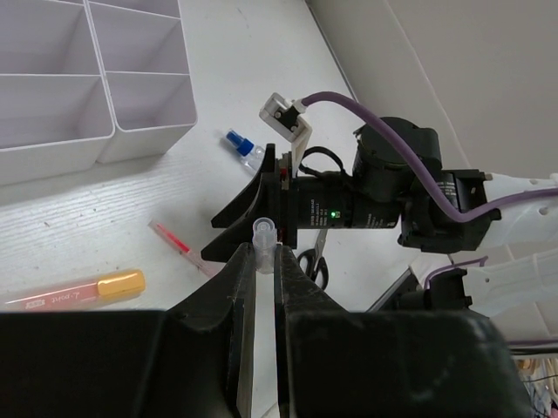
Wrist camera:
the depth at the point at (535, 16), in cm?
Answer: About 61.8 cm.
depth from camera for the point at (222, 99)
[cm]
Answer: About 51.4 cm.
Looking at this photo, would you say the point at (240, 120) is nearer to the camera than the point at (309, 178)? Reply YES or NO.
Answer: NO.
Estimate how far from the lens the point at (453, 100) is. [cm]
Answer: About 73.7 cm.
